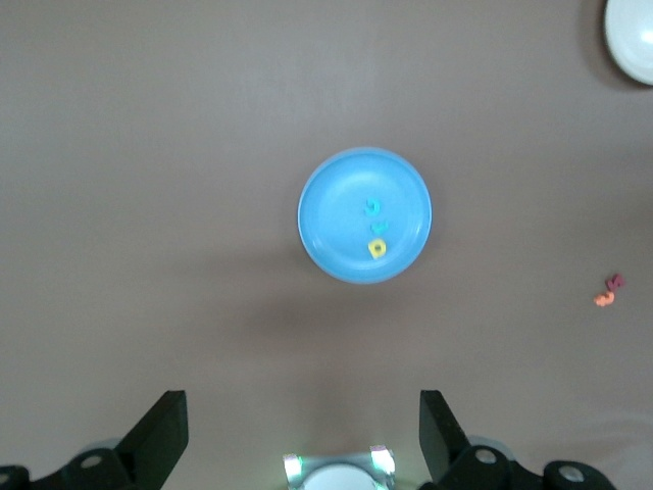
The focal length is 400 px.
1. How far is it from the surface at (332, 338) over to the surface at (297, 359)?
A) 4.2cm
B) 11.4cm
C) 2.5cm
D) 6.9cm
D
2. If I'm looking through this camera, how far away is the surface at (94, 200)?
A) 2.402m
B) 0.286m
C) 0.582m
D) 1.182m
C
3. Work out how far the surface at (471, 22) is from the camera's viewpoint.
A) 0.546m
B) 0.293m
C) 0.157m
A
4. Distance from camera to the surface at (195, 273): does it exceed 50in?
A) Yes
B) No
B
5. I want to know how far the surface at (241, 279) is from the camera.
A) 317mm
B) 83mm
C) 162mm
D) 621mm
D
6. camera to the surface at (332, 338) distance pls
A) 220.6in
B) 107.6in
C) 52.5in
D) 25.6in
D
